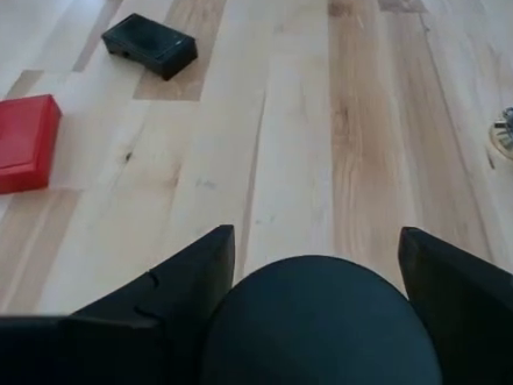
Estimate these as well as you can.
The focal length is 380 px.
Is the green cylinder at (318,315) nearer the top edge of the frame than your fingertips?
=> no
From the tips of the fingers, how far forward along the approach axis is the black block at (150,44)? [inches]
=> 7.2 inches
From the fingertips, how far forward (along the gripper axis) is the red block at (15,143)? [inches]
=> 4.2 inches
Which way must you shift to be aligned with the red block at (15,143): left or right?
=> left
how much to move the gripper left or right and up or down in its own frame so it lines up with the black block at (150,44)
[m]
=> left by 0.104 meters / up by 0.052 meters
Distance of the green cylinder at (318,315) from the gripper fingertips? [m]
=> 0.038 meters
